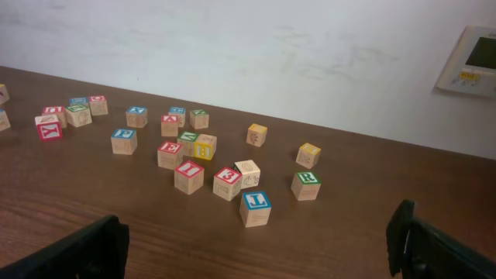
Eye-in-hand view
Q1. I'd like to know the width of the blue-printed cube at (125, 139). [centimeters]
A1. About 4 cm.

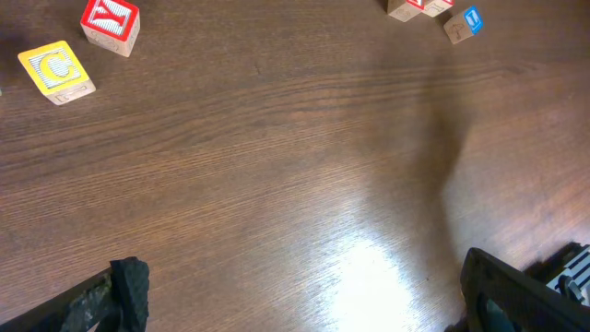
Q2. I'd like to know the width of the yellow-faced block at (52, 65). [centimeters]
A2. About 3 cm.

